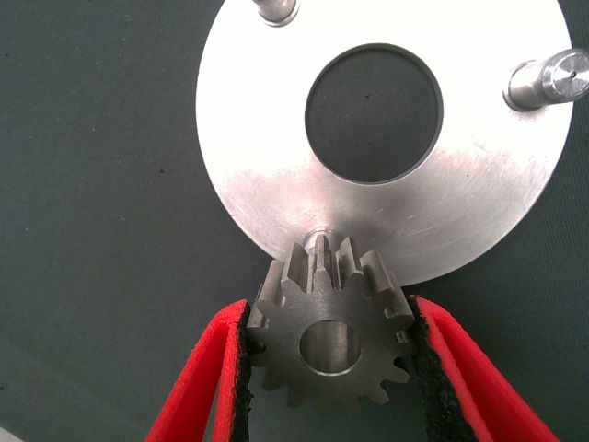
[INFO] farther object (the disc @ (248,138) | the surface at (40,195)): the surface at (40,195)
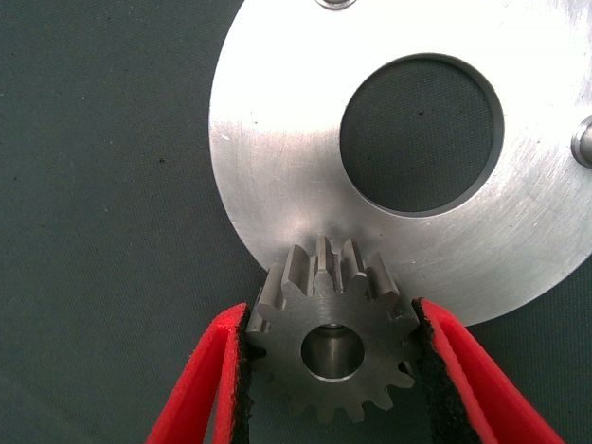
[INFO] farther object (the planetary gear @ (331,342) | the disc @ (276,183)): the disc
